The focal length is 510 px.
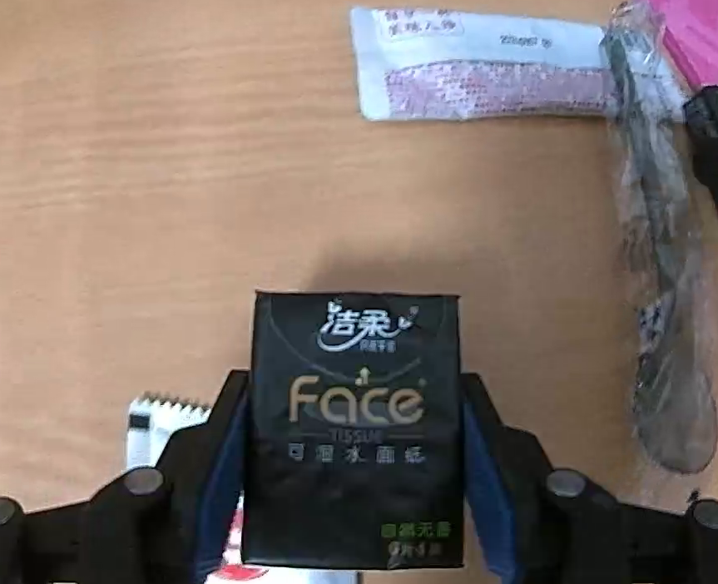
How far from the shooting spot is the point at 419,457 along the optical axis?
10.1 cm

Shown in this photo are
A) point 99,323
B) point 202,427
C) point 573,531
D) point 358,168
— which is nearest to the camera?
point 573,531

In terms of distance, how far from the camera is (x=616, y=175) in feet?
0.55

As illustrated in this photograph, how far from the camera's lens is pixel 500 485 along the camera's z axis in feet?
0.26

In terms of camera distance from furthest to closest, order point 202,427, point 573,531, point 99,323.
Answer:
point 99,323, point 202,427, point 573,531

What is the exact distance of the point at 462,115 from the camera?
166 millimetres

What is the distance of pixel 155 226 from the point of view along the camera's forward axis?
0.486 ft

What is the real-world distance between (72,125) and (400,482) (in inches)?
6.27

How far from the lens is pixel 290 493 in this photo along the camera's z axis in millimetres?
98

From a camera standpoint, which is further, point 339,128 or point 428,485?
point 339,128

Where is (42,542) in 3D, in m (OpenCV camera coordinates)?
(-0.051, 0.042, 0.065)

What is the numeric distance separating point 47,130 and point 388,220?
0.423 ft

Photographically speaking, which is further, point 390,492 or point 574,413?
point 574,413

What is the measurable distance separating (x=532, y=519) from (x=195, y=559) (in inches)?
2.03

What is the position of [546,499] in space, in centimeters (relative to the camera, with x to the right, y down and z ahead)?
(3.0, 3.4, 7.4)

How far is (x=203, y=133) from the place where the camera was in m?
0.16

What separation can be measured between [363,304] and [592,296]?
8.4cm

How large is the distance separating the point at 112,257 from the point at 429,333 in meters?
0.10

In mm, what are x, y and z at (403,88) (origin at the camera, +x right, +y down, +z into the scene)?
(16, -70, 166)

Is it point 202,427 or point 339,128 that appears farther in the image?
point 339,128

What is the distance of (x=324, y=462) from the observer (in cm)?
10.0

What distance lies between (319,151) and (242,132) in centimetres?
2.7

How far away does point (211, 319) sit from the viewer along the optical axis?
0.464 feet
